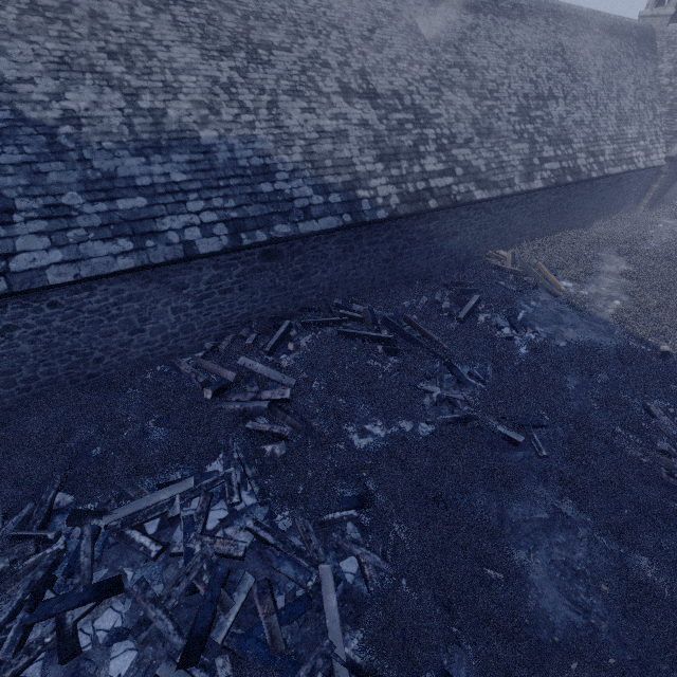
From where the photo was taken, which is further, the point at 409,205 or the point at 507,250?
the point at 507,250

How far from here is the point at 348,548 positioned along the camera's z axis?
5.39m

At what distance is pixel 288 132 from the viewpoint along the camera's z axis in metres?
8.77

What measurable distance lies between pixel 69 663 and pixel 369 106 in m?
13.4

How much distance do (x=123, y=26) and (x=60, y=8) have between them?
1.11m

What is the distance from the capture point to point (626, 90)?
18.1m

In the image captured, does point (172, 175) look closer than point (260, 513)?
No

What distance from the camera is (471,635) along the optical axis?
4.59 meters

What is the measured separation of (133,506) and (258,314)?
16.9 ft

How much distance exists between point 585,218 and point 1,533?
23208 mm

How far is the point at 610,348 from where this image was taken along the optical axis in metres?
10.0

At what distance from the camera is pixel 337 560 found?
537 centimetres

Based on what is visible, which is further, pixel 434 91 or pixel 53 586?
pixel 434 91

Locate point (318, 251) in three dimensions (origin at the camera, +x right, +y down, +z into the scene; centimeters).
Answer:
(-53, -237, 920)

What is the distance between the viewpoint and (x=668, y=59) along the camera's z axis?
67.1 feet

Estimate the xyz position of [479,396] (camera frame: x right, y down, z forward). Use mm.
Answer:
(3282, 1340, 7867)

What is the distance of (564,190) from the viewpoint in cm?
1453

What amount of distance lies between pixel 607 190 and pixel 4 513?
24225 millimetres

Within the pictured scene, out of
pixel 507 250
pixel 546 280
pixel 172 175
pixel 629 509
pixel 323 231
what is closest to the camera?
pixel 629 509

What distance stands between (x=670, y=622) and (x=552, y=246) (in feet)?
46.0

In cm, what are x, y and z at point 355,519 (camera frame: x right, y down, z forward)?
(30, 314, 586)

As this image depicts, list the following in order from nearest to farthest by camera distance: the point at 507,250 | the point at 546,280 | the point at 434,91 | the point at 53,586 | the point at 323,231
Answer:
the point at 53,586, the point at 323,231, the point at 434,91, the point at 546,280, the point at 507,250

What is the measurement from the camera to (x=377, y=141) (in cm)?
1000
